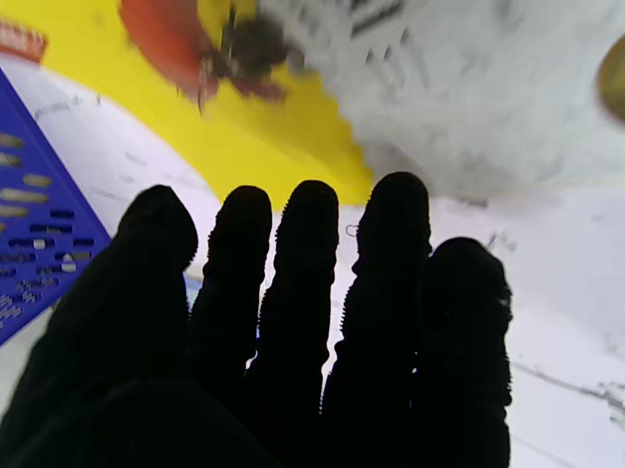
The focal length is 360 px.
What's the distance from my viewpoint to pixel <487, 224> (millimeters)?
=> 130 millimeters
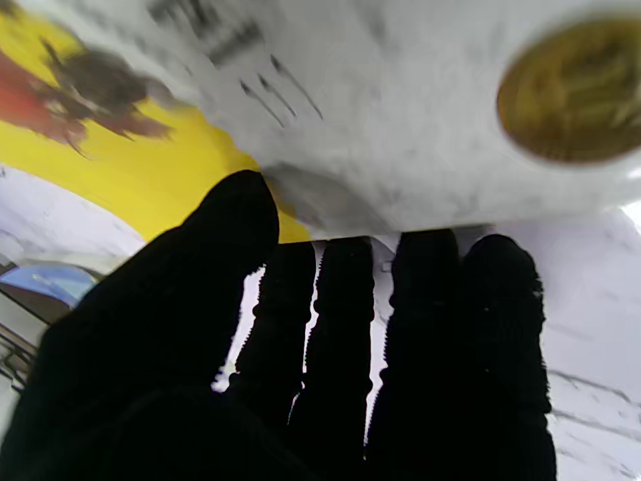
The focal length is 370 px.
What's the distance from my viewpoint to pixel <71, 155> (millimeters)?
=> 173 millimeters
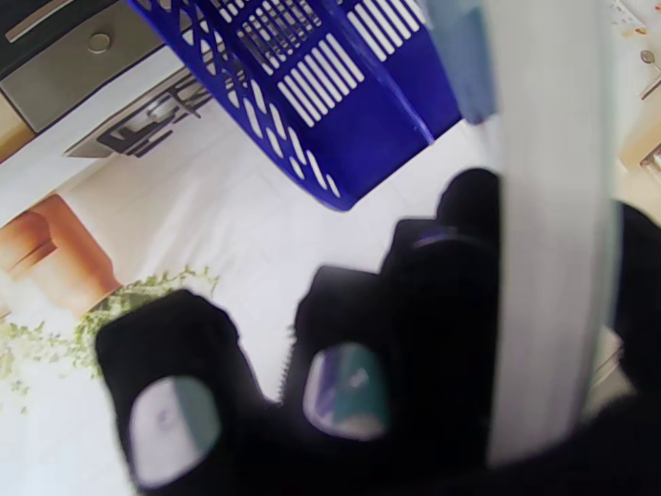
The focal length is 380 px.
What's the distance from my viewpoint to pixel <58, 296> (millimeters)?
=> 386 millimeters
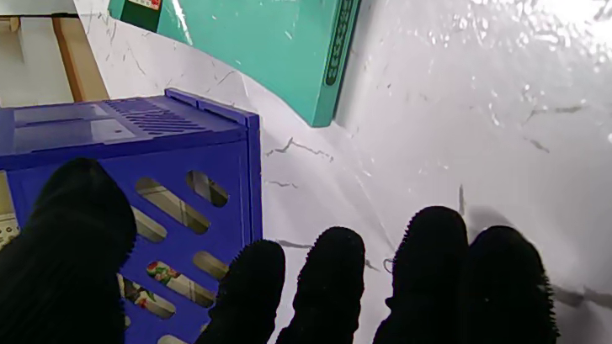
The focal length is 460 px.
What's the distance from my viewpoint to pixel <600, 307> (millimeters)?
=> 105 millimeters
